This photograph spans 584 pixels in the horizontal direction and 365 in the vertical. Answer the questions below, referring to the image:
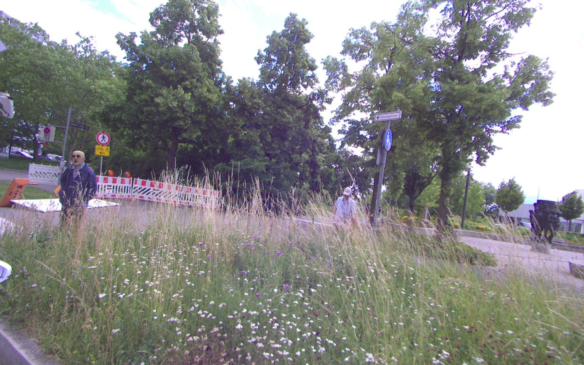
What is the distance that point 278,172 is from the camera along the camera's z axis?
17.5 metres

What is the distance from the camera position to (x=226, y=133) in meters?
17.1

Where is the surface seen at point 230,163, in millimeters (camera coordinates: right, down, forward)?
(-3751, -1560, 17868)

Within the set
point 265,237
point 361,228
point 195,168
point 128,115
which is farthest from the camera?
point 195,168

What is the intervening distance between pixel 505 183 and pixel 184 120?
105ft

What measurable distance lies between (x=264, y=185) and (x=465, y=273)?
1146 centimetres

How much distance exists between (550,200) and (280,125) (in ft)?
60.1

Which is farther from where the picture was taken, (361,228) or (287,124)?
(287,124)

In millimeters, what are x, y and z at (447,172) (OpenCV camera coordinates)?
(5891, -653, 11431)

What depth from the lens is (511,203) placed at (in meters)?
30.5

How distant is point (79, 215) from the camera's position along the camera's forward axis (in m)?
4.24

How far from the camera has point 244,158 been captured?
17287 millimetres

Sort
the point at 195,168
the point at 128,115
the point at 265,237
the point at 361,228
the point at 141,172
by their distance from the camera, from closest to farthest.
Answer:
the point at 361,228 < the point at 265,237 < the point at 128,115 < the point at 141,172 < the point at 195,168

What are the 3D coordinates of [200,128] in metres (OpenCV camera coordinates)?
(-5.12, -3.30, 16.59)

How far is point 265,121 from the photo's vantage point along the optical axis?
17.4m

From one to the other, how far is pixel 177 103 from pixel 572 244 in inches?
1254

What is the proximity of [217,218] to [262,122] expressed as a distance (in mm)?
13686

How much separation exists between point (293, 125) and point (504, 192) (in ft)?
84.0

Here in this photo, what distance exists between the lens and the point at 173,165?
1791cm

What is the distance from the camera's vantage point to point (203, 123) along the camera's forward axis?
16542mm

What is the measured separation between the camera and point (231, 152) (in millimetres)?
16778

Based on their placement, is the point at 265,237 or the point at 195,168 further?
the point at 195,168

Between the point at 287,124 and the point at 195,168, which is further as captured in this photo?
the point at 195,168
